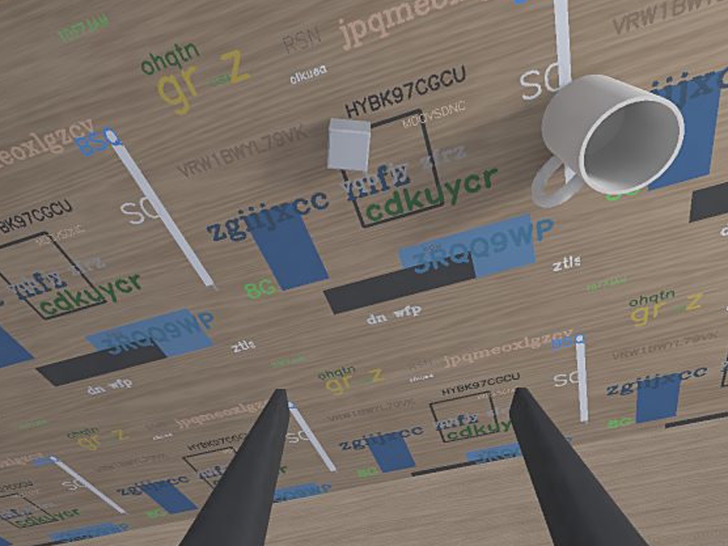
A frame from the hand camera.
What distance is there between point (589, 43) and the mug located at (614, 143)?
Somewhere around 0.083 meters.
Depth-wise, which is further back, the mug located at (614, 143) or point (398, 430)?
Point (398, 430) is the farther one.
Distance of point (398, 430) relative to the cube located at (348, 144)?
Around 0.417 meters.
Report the depth value at the cube located at (348, 144).
Around 0.327 meters.
closer to camera: point (589, 43) or point (610, 427)?
That's point (589, 43).
What's the length of the vector from point (199, 215) to point (610, 427)?
~0.601 meters
